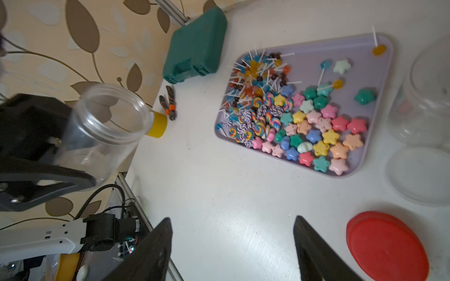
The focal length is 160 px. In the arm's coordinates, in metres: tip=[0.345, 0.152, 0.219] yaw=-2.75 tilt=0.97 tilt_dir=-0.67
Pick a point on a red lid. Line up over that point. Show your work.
Red lid: pixel (385, 246)
Where the gripper would land: (304, 208)
Offset right in the image ≈ 0.085 m
Offset up in the image ≈ -0.032 m
Image right, in the arm's axes = (cos(yaw), sin(yaw)) = (cos(-2.75), sin(-2.75)) = (-0.924, -0.382)
Image up, in the arm's axes = (-sin(yaw), cos(yaw)) = (0.382, -0.924)
Move = offset right × image right + offset up × image up = 0.085 × (-0.924, -0.382) + (-0.032) × (0.382, -0.924) = (-0.091, -0.003) m
Goal = tip + move = (0.345, 0.152) + (-0.091, -0.003) = (0.254, 0.149) m
Distance to move = √((-0.091)² + (-0.003)²) = 0.091 m
Already lined up (within 0.02 m)? 0.091 ≥ 0.02, so no
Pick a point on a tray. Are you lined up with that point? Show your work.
Tray: pixel (366, 74)
Where the gripper would land: (304, 208)
Offset right in the image ≈ 0.118 m
Offset up in the image ≈ 0.187 m
Image right, in the arm's axes = (cos(yaw), sin(yaw)) = (cos(-2.75), sin(-2.75)) = (-0.924, -0.382)
Image up, in the arm's axes = (-sin(yaw), cos(yaw)) = (0.382, -0.924)
Move = offset right × image right + offset up × image up = 0.118 × (-0.924, -0.382) + 0.187 × (0.382, -0.924) = (-0.038, -0.218) m
Goal = tip + move = (0.345, 0.152) + (-0.038, -0.218) = (0.307, -0.066) m
Distance to move = √((-0.038)² + (-0.218)²) = 0.221 m
Lined up (within 0.02 m)? 0.221 ≥ 0.02, so no
